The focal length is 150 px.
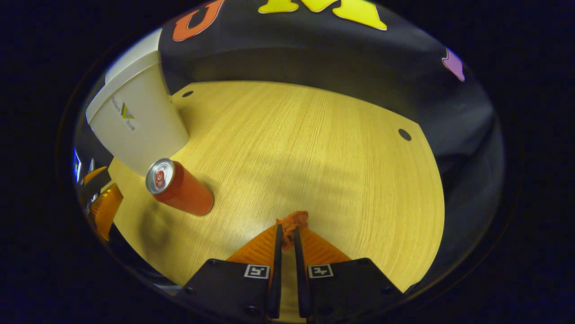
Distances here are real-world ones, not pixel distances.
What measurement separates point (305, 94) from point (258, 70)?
0.670ft

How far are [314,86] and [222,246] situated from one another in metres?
0.557

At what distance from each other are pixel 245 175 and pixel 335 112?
0.300m

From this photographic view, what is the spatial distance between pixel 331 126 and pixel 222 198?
0.970 ft

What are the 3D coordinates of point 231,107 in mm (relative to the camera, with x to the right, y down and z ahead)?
(-162, -189, 353)

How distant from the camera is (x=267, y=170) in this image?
255 mm

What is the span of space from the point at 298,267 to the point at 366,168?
25.8cm

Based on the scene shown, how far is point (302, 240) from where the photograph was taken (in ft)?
0.365

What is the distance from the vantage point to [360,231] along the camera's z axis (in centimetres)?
19.6

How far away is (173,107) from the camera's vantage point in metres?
0.197

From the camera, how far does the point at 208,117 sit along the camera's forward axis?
0.329 metres

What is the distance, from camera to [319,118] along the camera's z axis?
1.110ft

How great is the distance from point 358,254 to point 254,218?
18.4 cm

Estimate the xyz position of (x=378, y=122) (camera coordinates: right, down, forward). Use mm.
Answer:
(273, -153, 359)

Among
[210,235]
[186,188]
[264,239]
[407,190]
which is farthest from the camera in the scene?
[407,190]

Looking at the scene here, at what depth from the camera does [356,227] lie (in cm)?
20.0

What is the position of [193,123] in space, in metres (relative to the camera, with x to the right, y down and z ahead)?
(-0.262, -0.135, 0.317)

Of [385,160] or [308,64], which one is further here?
[308,64]

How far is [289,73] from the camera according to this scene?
1.283 ft

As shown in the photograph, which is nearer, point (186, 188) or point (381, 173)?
point (186, 188)

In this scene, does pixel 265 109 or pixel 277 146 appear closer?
pixel 277 146

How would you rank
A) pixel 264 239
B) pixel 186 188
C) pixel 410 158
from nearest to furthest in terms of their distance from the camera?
pixel 264 239 → pixel 186 188 → pixel 410 158

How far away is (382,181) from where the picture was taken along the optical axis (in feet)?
0.827
